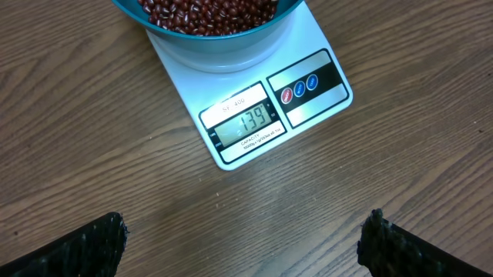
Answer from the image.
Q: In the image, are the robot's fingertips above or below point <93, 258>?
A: The robot's fingertips appear above point <93, 258> in the image.
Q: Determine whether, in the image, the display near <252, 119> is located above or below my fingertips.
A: In the image, the display near <252, 119> is above the fingertips.
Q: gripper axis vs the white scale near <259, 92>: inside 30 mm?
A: yes
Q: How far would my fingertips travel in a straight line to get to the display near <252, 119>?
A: The gap is 151 mm.
